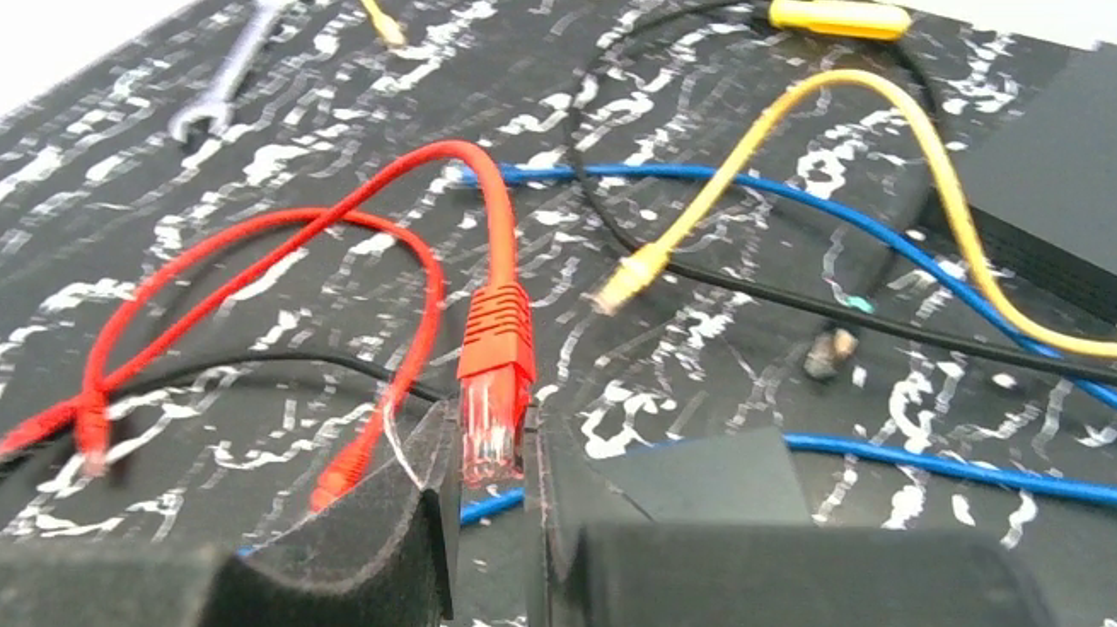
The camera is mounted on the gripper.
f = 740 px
Turn the photo upside down with a half-turn. Is the red plug at 498,358 then to the right or left of the yellow plug at 875,21?
Answer:
Right
To tow the yellow plug at 875,21 closer to the centre of the photo, which side of it should the rope be tied to, left or right?
Answer:
Left
